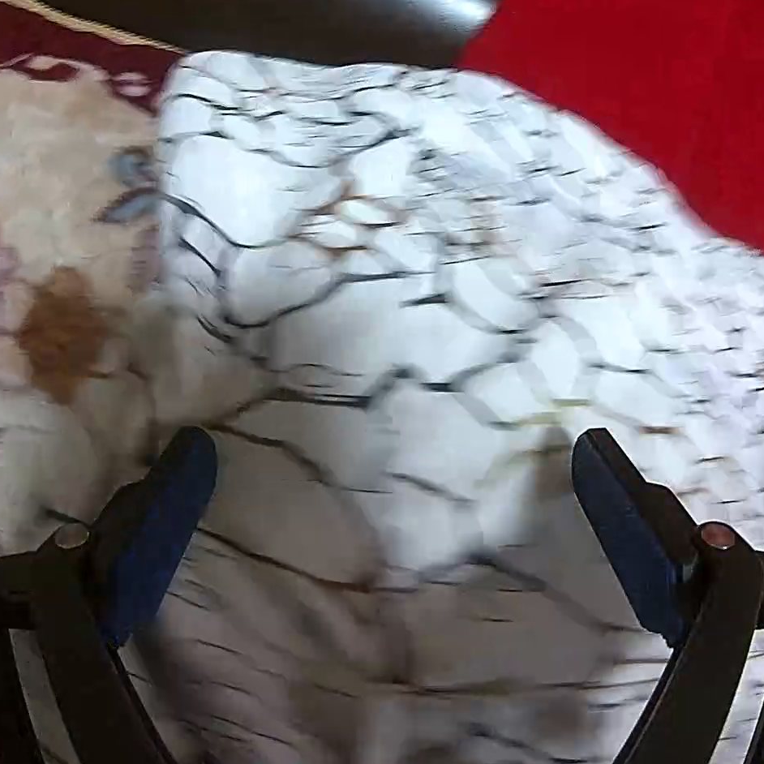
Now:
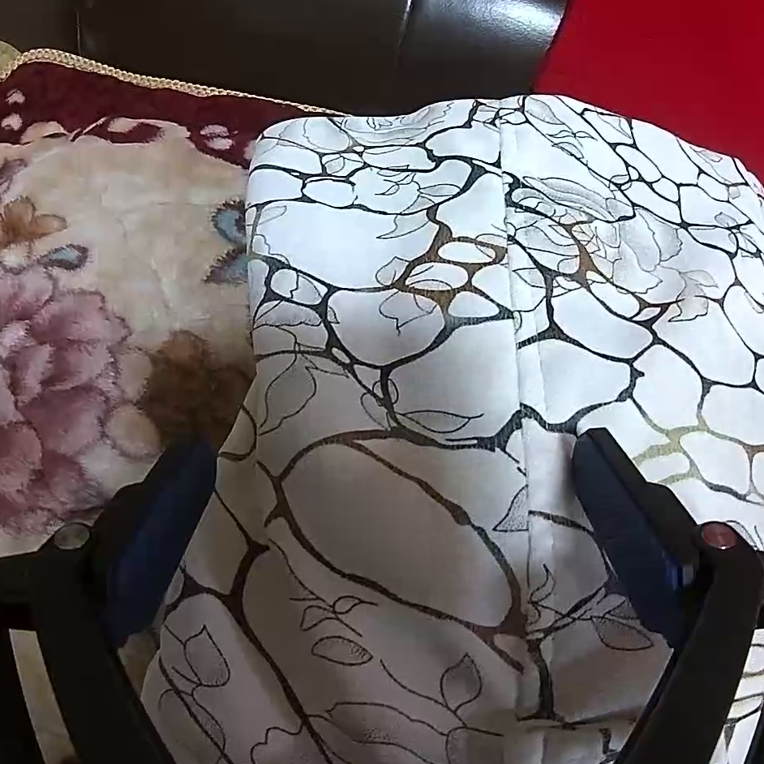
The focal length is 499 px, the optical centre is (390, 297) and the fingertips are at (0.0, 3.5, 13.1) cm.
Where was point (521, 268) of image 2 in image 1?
[420, 233]
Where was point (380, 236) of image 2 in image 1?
[285, 188]
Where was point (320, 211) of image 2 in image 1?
[231, 150]
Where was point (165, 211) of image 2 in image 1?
[69, 149]
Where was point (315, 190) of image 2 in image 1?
[229, 124]
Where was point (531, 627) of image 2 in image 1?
[377, 586]
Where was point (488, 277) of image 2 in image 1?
[386, 238]
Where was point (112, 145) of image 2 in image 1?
[29, 81]
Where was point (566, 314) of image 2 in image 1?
[458, 281]
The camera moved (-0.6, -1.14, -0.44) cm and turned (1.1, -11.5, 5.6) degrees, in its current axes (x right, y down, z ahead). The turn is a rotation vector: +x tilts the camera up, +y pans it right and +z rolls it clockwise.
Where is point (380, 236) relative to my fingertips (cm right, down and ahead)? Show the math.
Same point in image 1: (285, 188)
Lens distortion: too large to triangulate
Depth ≈ 17.4 cm
Right of the camera = (x - centre x) · depth / focal length = (380 - 390) · 17.4 / 499 = -0.3 cm
Down from the camera = (y - centre y) · depth / focal length = (236 - 297) · 17.4 / 499 = -2.1 cm
From the fingertips = (right, down, depth) - fingertips = (-0.3, -2.1, 17.4) - (0.0, 3.5, 13.1) = (-0.3, -5.6, 4.3) cm
Would closing now pinch that exact spot? no
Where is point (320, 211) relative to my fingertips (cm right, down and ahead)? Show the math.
Same point in image 1: (231, 150)
Lens distortion: too large to triangulate
Depth ≈ 18.4 cm
Right of the camera = (x - centre x) · depth / focal length = (320 - 390) · 18.4 / 499 = -2.6 cm
Down from the camera = (y - centre y) · depth / focal length = (211 - 297) · 18.4 / 499 = -3.2 cm
From the fingertips = (right, down, depth) - fingertips = (-2.6, -3.2, 18.4) - (0.0, 3.5, 13.1) = (-2.6, -6.7, 5.3) cm
Would closing now pinch that exact spot? no
